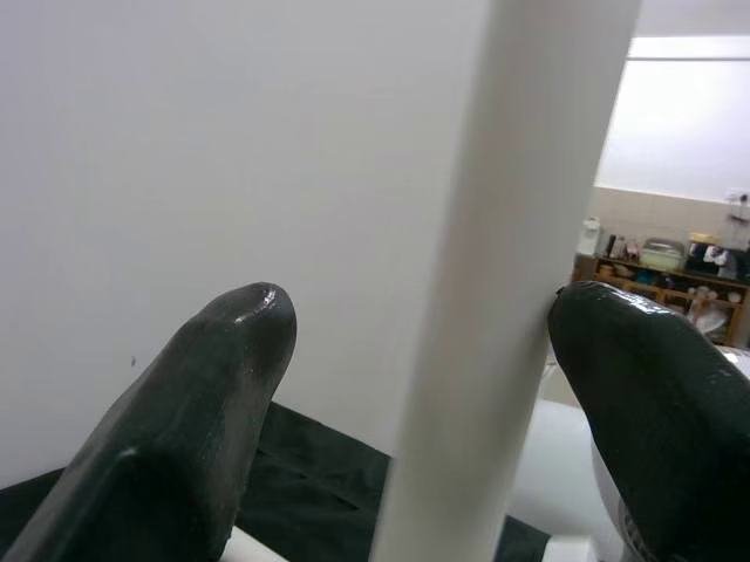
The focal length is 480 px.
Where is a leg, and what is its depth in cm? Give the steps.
Position in the image: (503, 281)
Opposite edges: (437, 266), (553, 291)
Size in pixels = √((553 - 437)² + (291 - 266)²) = 119 px
True size ≈ 2.4 cm
Distance = focal length × true size / size in pixels = 480 × 2.4 / 119 = 9.7 cm
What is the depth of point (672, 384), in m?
0.06
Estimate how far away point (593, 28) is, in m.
0.09
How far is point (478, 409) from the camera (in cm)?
9.6
